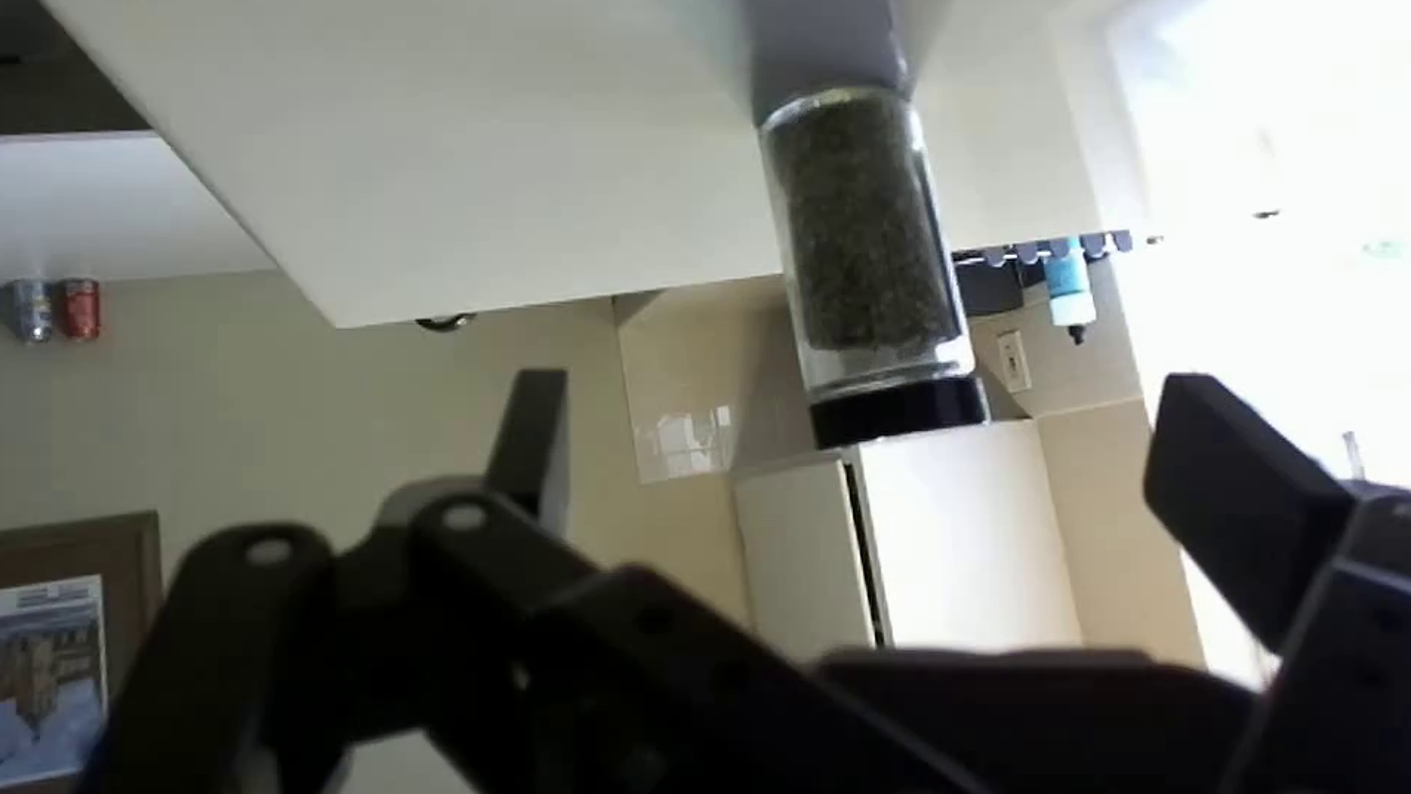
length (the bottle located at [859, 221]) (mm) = 88
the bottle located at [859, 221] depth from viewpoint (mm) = 266
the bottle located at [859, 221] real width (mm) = 41
